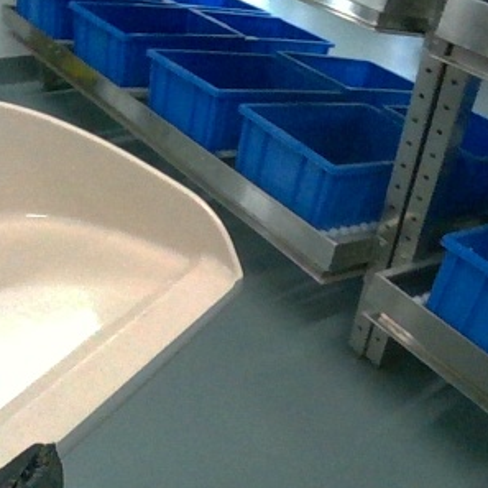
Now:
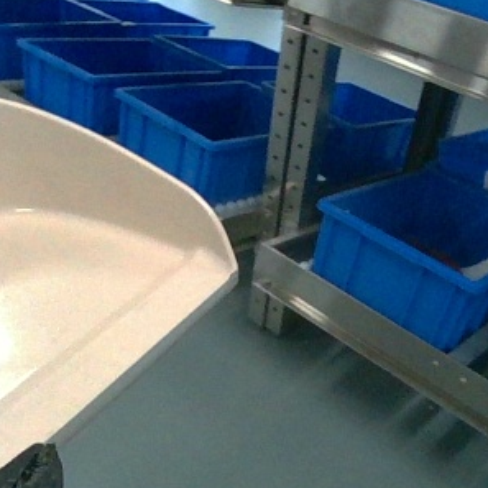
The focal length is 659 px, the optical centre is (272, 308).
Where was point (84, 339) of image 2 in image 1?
moved
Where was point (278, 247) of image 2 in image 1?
[391, 278]
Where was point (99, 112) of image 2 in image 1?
[221, 126]
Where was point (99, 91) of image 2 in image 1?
[223, 105]
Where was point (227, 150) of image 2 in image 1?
[348, 175]
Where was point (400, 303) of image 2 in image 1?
out of view
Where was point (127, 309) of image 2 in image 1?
moved
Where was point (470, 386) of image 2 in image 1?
out of view
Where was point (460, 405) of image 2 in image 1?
out of view
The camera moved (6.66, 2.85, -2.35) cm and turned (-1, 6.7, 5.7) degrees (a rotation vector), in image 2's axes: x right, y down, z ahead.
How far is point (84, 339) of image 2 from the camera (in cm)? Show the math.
In image 1: it moved, so can't triangulate
Depth by eye ≈ 26.4 cm
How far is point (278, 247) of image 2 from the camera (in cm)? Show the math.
In image 1: (391, 278)
Lens distortion: small
With the camera's turn undone = (391, 278) rotated by (1, -6.7, -5.7) degrees = (309, 259)
Parallax in x = 309 - 278 = 31 px
Pixels from centre = 309 - 272 = 37 px
Depth = (focal length * move right - pixels from centre * move ahead) / parallax = (659 * 6.66 - 37 * (-2.35)) / 31 = (4388.94 - (-86.95)) / 31 = 4475.89 / 31 = 144.4 cm
